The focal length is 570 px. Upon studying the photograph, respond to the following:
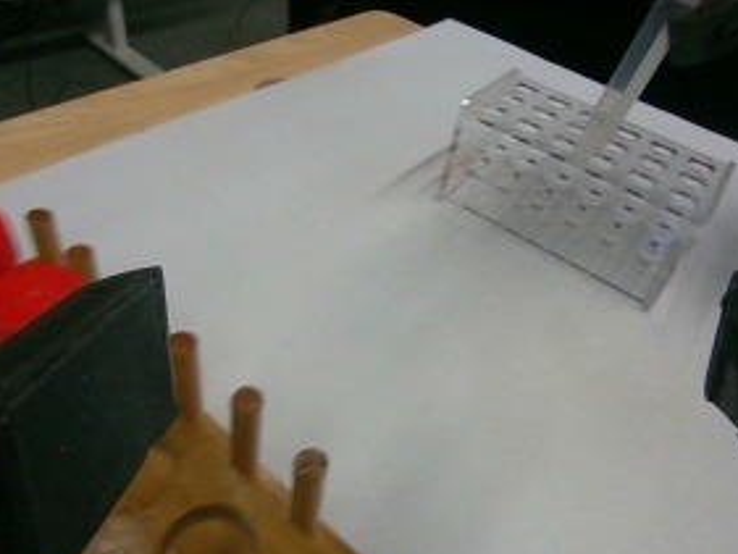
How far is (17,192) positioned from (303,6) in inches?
52.90

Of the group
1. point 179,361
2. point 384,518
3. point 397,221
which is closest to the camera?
point 179,361

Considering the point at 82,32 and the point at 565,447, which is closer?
the point at 565,447

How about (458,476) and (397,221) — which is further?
(397,221)

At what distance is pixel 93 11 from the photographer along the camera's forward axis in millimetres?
1928

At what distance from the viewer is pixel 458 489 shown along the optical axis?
0.800 feet

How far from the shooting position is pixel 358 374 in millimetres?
280

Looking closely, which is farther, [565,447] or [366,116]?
[366,116]

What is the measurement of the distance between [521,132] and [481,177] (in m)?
0.041

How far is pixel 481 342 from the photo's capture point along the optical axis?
1.003 ft

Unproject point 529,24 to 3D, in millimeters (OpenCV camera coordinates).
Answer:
(322, -505, 1124)

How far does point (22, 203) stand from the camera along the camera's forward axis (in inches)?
13.14

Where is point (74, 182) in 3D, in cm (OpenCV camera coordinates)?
(-18.0, -5.8, 35.3)

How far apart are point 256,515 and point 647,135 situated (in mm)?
333

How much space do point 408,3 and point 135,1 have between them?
118.3 centimetres

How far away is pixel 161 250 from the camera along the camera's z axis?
0.322 metres

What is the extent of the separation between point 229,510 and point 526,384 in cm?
18.7

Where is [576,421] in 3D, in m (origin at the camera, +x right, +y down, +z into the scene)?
(0.102, 0.071, 0.277)

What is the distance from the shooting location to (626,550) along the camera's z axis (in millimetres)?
233

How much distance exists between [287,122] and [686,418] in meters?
0.332

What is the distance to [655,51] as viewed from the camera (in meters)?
0.257

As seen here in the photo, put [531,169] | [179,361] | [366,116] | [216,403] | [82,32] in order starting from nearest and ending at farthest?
1. [179,361]
2. [216,403]
3. [531,169]
4. [366,116]
5. [82,32]

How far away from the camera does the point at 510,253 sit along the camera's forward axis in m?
0.364
